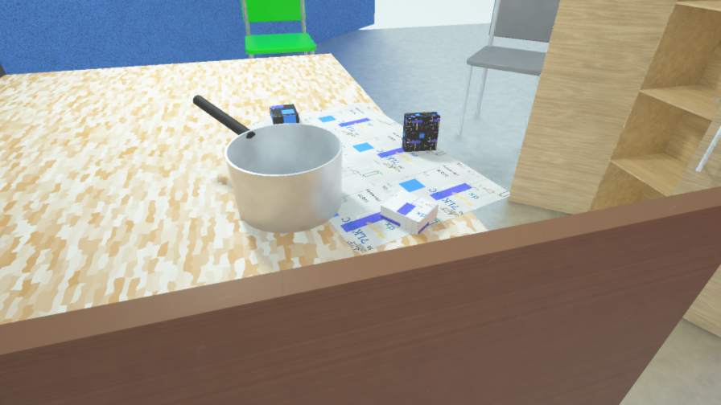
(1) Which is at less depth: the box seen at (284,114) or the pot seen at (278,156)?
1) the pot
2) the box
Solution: 1)
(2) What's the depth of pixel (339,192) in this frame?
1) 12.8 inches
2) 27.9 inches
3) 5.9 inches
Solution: 2)
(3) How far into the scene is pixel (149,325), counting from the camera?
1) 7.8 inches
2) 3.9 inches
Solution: 1)
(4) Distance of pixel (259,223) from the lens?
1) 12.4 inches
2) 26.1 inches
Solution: 2)
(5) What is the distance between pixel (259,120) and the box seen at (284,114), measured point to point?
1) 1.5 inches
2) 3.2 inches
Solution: 2)
